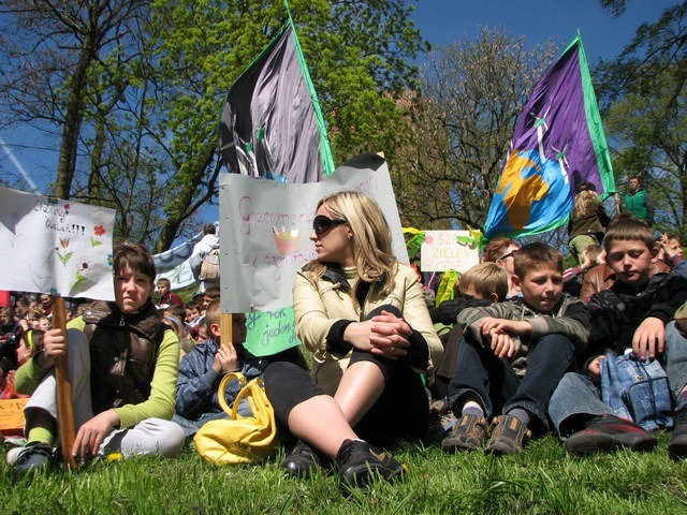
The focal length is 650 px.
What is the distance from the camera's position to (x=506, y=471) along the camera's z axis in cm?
224

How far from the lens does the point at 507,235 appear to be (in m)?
6.88

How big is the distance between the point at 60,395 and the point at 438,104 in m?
23.9

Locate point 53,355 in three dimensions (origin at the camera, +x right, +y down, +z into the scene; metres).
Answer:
(-1.24, 0.42, 2.77)

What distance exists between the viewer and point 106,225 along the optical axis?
3041mm

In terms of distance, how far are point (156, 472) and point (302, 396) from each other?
27.0 inches

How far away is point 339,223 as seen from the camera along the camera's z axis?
3352 millimetres

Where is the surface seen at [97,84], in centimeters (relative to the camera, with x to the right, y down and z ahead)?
(-757, -533, 1984)

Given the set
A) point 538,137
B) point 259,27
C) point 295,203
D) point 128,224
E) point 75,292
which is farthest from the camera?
point 128,224

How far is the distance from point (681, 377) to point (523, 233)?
4.05m

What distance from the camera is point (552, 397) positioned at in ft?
9.67

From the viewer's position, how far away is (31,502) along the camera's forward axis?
199 cm

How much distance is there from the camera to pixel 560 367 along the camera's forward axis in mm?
2980

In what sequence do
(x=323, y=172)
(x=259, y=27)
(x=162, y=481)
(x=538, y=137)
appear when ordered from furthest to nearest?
(x=259, y=27)
(x=538, y=137)
(x=323, y=172)
(x=162, y=481)

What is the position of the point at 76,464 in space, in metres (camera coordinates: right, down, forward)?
(-1.13, 0.87, 2.73)

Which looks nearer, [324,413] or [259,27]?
[324,413]

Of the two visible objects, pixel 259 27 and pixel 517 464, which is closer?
pixel 517 464

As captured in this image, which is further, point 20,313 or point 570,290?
point 20,313

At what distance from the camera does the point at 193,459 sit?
2.90 metres

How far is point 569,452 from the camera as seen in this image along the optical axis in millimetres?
2592

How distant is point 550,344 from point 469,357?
0.38 m

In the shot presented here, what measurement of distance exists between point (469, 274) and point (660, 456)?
2.41m

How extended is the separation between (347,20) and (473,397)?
1889 centimetres
